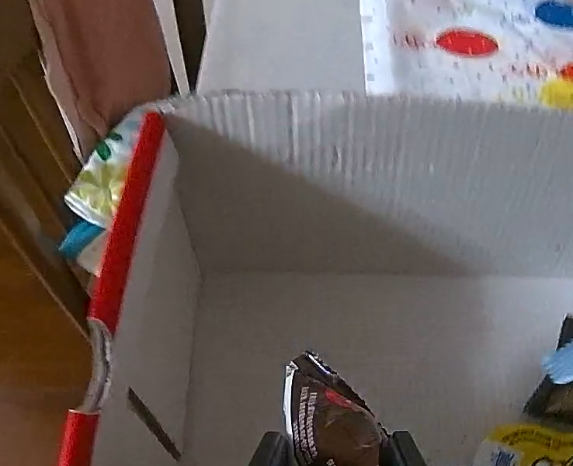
**Question:** I need to know which of the pink towel at (85, 8) and the open white box at (442, 178) is farther from the camera.
**Answer:** The pink towel, by depth.

**Question:** What is the Euclidean distance between the pink towel at (85, 8) and the point at (196, 8)?
**Answer:** Approximately 195 millimetres.

**Question:** Taking the brown candy bag at (331, 462) as the reference, how far behind it is the point at (537, 0) in depth?
**Answer:** The point at (537, 0) sits 304 millimetres further back.

**Question:** Find the distance between the wood chair at (8, 100) and the camera.
**Answer:** It's 483 millimetres away.

**Question:** Please tell me the depth of the point at (234, 38) as seen from the camera.
**Answer:** Roughly 415 millimetres.

